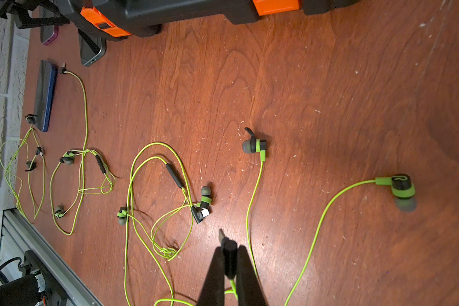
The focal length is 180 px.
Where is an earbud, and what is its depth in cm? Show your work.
Position in the image: (253, 146)
Endpoints: (243, 142), (266, 146)
Span in pixels = √((266 − 243)² + (146 − 142)²) = 23 px
True span ≈ 2.3 cm
Distance from the camera = focal length × true span / span in pixels = 180 × 2.3 / 23 = 18.0 cm
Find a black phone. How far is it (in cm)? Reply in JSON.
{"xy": [93, 44], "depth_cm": 31.4}
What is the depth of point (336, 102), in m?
0.152
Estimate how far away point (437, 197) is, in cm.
12.5
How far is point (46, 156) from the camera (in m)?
0.414
